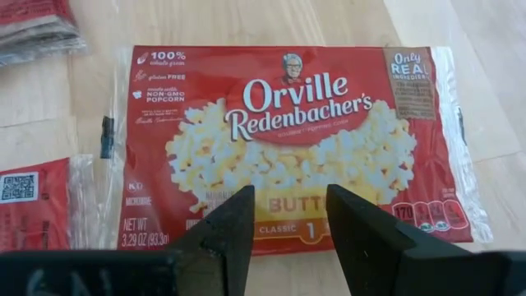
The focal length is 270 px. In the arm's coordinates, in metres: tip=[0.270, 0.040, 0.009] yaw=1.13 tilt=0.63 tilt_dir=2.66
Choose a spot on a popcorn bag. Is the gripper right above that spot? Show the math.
Popcorn bag: pixel (296, 140)
Going straight down, the gripper lands at: (288, 195)
Offset right in the picture ≈ 0.003 m
Offset up in the picture ≈ 0.026 m
Picture right, in the arm's axes = (cos(yaw), sin(yaw)) = (cos(1.13), sin(1.13)) = (0.427, 0.904)
Picture up, in the arm's axes = (-sin(yaw), cos(yaw)) = (-0.904, 0.427)
Move = offset right × picture right + offset up × picture up = 0.003 × (0.427, 0.904) + 0.026 × (-0.904, 0.427) = (-0.022, 0.014) m
New position = tip + move = (0.270, 0.040) + (-0.022, 0.014) = (0.248, 0.054) m
Length of the move = √((-0.022)² + 0.014²) = 0.026 m
Lined up (within 0.02 m)? 0.026 ≥ 0.02, so no
